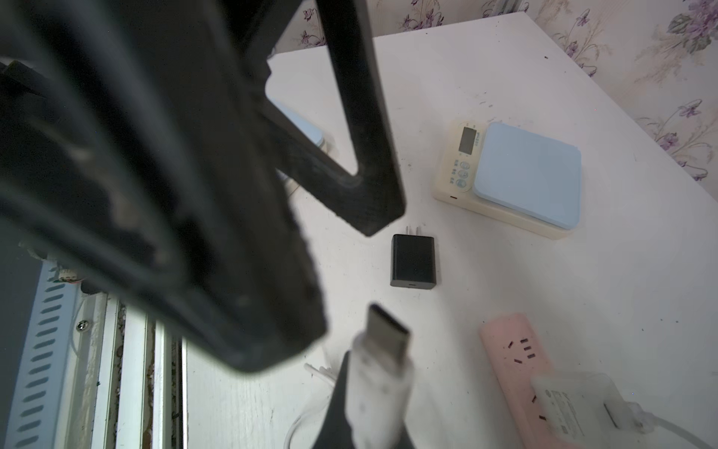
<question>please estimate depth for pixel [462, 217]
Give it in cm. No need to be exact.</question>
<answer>33 centimetres</answer>
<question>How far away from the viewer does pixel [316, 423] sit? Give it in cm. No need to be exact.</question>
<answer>23 centimetres</answer>
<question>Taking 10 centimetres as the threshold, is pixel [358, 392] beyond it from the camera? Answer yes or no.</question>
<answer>no</answer>
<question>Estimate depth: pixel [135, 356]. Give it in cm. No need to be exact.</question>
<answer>25 centimetres</answer>
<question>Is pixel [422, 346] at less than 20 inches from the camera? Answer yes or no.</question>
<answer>yes</answer>
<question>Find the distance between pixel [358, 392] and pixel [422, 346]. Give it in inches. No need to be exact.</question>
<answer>9 inches</answer>
